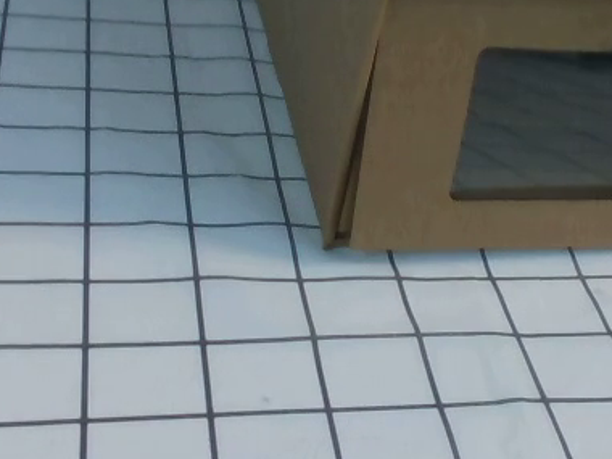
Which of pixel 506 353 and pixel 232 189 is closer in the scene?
pixel 506 353

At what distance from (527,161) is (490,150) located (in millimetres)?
22

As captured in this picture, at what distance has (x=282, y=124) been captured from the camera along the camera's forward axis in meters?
0.535

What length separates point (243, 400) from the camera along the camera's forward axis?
383mm

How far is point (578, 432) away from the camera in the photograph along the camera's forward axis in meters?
0.392

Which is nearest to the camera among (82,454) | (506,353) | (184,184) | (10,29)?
(82,454)

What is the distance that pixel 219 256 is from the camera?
44.6cm

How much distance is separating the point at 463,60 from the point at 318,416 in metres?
0.155

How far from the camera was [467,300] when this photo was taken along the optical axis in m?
0.445

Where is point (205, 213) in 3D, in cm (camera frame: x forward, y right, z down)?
(46.8, -4.8, -0.8)

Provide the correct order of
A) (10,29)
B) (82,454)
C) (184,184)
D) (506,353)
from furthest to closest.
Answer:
(10,29), (184,184), (506,353), (82,454)

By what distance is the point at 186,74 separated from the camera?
21.99 inches

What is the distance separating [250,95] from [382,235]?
0.145 m

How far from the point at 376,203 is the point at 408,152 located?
0.096ft

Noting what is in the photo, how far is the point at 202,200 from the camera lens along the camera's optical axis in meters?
0.475

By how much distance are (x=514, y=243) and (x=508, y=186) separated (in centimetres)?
3.2

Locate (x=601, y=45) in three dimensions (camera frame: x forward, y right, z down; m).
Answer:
(0.407, 0.123, -0.076)

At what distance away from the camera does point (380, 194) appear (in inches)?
16.99

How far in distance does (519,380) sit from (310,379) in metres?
0.091

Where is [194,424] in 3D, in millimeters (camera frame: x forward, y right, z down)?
(370, -43, 74)

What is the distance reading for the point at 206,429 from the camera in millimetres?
370

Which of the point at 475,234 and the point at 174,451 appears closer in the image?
the point at 174,451
